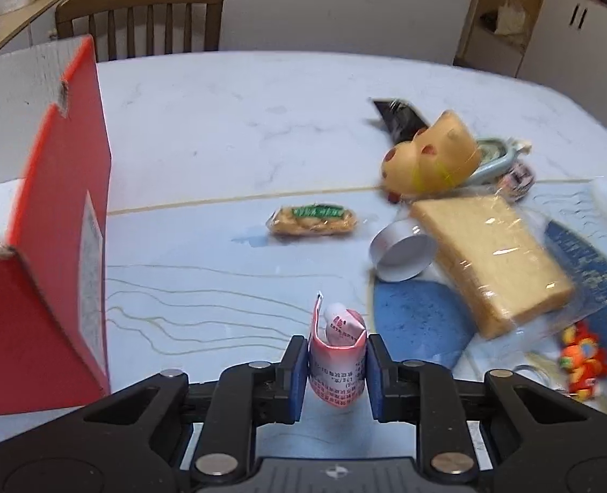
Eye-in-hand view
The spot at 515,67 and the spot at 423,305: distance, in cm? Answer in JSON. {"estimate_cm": 281.2}
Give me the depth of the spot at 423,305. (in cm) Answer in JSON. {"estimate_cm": 23.1}
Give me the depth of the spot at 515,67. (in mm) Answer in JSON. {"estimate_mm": 2314}
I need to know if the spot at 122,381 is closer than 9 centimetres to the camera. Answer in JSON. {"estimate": false}
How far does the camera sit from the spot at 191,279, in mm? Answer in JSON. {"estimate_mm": 229}
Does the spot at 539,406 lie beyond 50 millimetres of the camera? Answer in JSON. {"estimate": true}
